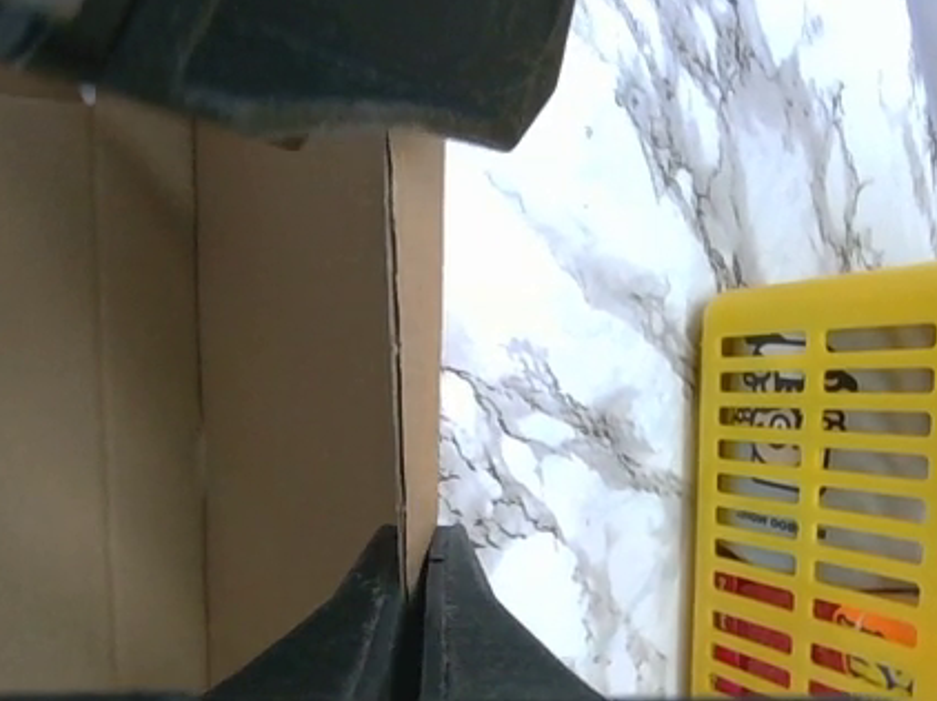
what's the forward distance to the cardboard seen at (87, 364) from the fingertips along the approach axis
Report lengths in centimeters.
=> approximately 8.3 cm
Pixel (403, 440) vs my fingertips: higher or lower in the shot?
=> higher
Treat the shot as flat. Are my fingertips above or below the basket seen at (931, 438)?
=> below
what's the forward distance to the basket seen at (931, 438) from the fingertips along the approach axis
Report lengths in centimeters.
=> approximately 10.0 cm
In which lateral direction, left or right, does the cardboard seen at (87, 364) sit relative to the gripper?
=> left
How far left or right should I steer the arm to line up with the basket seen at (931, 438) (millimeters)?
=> right 164 mm
